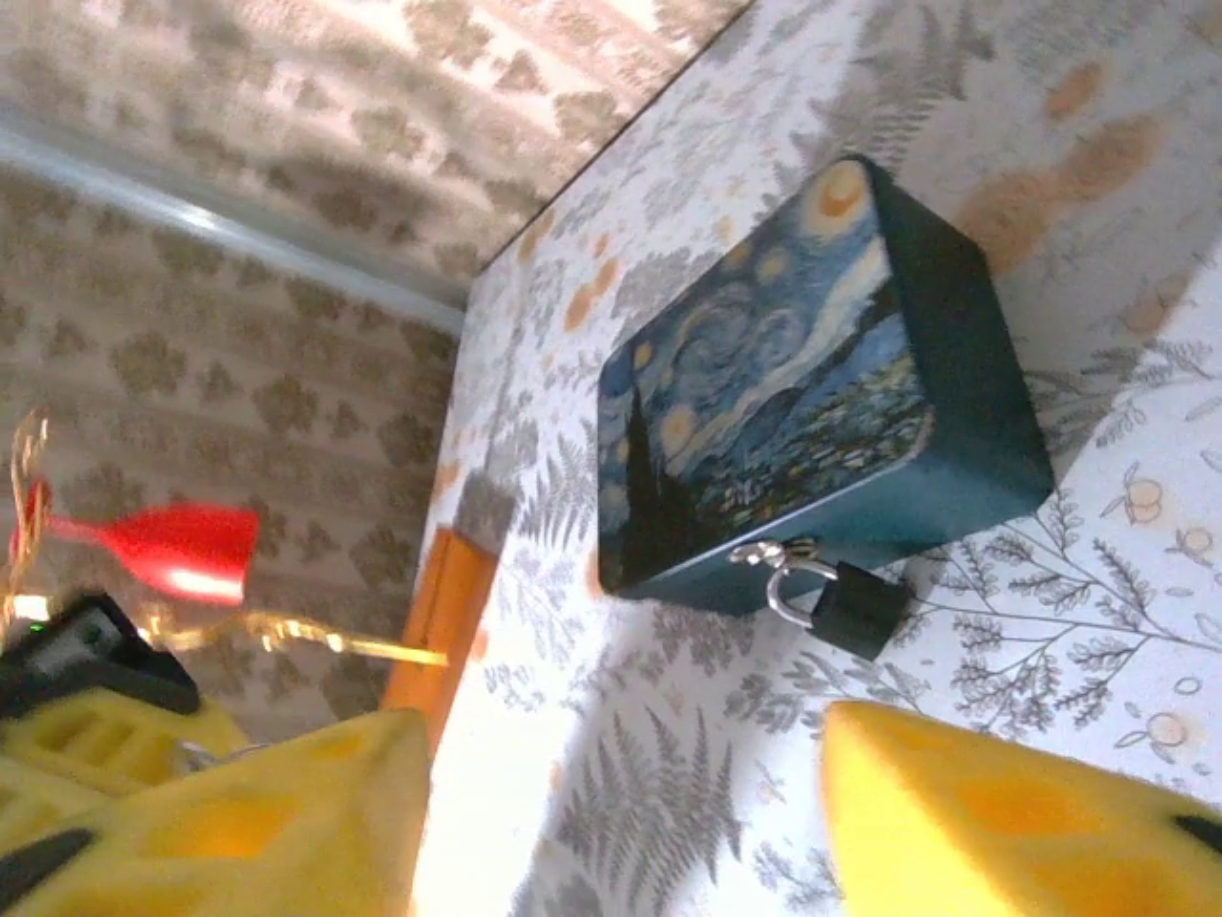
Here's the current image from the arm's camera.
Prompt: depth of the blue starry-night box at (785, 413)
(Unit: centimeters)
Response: around 26.5 cm

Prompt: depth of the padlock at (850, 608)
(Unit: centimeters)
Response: around 28.2 cm

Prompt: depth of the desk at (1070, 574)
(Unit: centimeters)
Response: around 24.2 cm

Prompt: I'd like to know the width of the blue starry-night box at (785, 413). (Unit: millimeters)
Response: around 190 mm

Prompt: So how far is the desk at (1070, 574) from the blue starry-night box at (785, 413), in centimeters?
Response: around 10.6 cm

